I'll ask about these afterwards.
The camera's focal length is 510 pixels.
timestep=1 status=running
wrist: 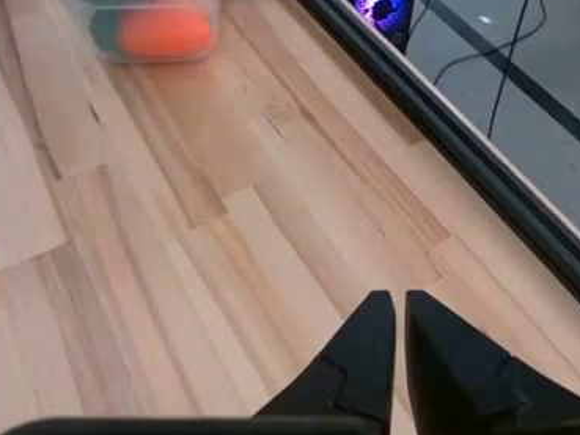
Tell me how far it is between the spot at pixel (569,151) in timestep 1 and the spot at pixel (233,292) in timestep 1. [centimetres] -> 143.6
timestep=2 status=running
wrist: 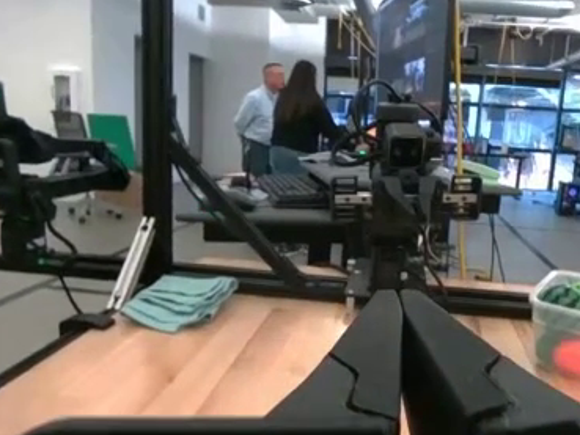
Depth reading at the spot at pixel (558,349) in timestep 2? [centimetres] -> 54.3
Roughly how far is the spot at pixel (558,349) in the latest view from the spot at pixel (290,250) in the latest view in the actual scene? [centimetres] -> 61.0
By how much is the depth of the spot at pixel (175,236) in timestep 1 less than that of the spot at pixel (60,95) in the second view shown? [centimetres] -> 476.5
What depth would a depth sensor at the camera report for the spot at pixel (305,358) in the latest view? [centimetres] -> 58.8
